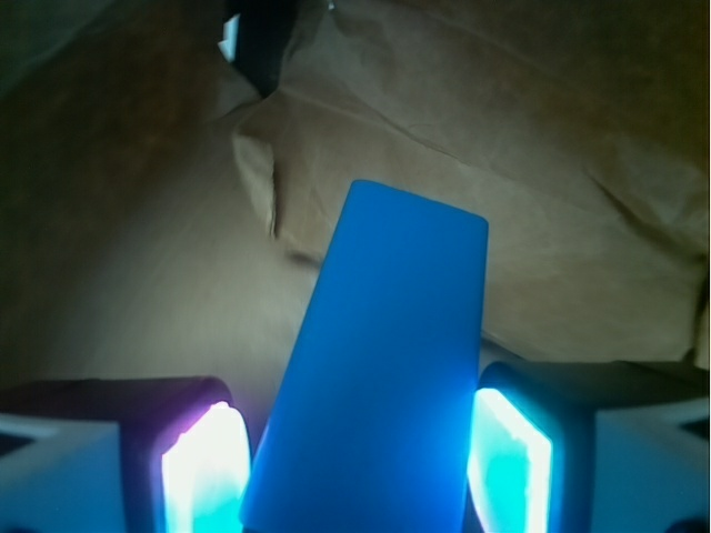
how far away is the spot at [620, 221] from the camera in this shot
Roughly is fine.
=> The spot at [620, 221] sits about 11cm away.
